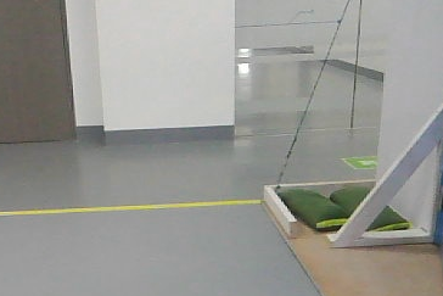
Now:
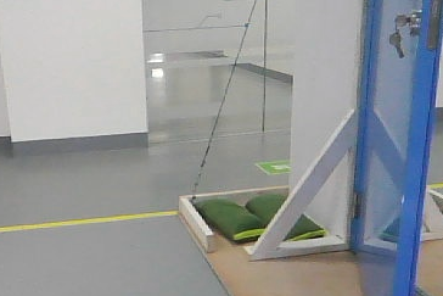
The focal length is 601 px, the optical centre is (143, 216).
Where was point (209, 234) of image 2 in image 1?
[292, 221]
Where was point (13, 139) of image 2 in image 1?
[106, 128]
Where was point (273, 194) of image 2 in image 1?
[358, 186]
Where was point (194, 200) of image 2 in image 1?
[278, 189]
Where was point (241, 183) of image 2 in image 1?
[326, 176]
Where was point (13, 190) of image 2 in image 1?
[105, 175]
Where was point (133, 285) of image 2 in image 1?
[217, 264]
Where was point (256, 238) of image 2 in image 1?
[338, 226]
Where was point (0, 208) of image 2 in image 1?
[93, 191]
